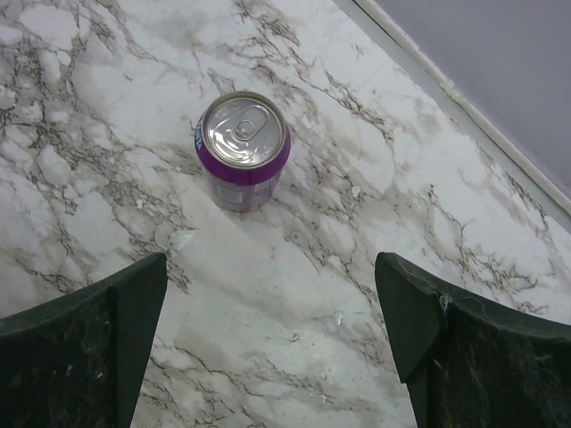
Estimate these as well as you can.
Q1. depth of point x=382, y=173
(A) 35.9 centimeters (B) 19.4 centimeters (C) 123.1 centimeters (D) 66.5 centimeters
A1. A

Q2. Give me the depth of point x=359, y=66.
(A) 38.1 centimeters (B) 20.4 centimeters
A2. A

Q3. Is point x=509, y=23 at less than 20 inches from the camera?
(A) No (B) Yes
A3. B

